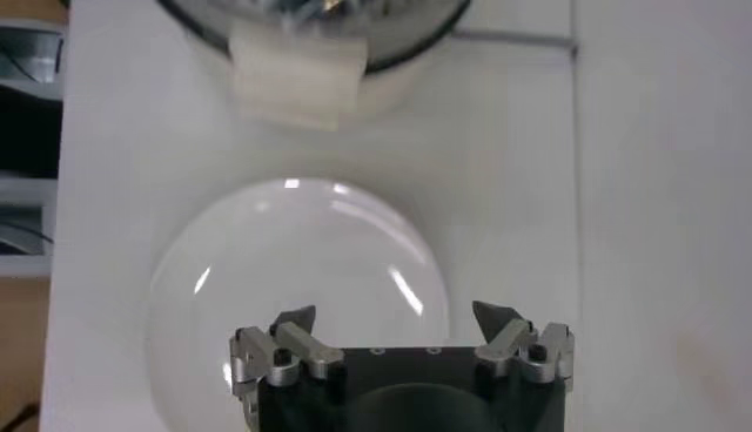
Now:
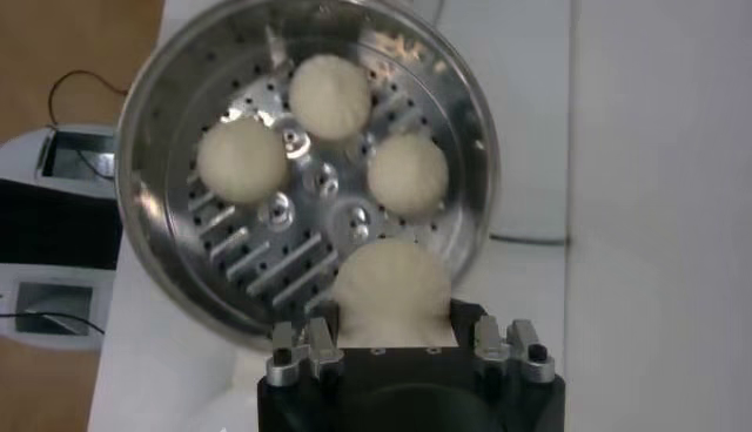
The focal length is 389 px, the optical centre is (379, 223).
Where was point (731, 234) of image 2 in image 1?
[735, 44]
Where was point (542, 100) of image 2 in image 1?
out of view
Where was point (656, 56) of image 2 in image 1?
out of view
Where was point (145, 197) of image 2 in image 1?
out of view
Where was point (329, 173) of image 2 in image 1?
out of view
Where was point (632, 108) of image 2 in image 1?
out of view
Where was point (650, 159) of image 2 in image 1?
out of view
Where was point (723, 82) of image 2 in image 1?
out of view
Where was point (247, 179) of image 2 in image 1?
out of view
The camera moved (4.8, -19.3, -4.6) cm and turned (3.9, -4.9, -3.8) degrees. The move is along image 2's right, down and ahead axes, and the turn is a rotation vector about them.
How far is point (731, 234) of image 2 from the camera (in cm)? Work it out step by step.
Same point in image 1: (735, 44)
Lens distortion: small
With the camera's turn undone = (735, 44) rotated by (-3.9, 4.9, 3.8) degrees = (801, 87)
Parallax in y = 87 − 234 = -147 px
Pixels from centre = 87 − 223 = -136 px
Depth = (focal length × move down − pixels from centre × move ahead) / parallax = (389 × (-19.3) − (-136) × (-4.6)) / (-147) = (-7507.7 − 625.6) / (-147) = -8133.3 / (-147) = 55.3 cm
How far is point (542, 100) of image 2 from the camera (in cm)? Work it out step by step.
Same point in image 1: out of view, so can't triangulate
Depth by eye ≈ 55.4 cm
